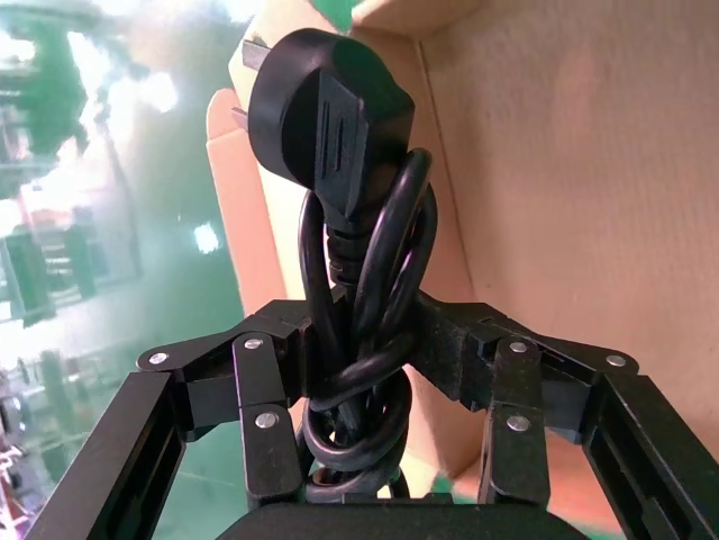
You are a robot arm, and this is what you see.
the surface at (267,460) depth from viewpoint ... 3 inches
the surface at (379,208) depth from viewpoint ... 5 inches
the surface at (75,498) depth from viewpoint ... 3 inches
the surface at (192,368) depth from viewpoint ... 5 inches
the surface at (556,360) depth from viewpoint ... 5 inches
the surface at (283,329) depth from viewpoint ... 5 inches
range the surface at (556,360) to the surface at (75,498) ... 4 inches
